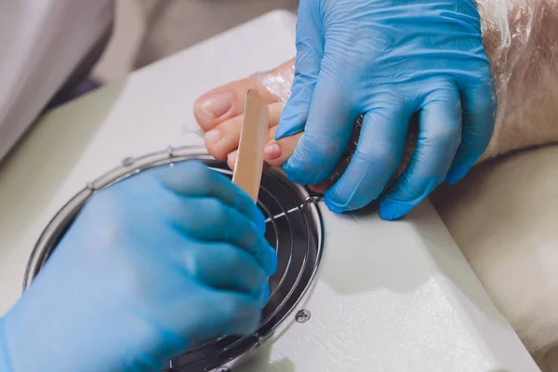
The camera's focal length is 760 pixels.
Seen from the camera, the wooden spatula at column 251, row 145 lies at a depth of 454 millimetres.
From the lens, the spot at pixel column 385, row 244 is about 486 millimetres away.
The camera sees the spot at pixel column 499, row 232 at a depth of 522 millimetres.
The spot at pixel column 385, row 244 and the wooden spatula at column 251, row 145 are 109 millimetres apart.
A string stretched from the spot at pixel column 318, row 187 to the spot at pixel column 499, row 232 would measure 128 millimetres.
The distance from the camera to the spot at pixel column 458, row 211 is 558 millimetres.
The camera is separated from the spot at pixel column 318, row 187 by 528 millimetres.
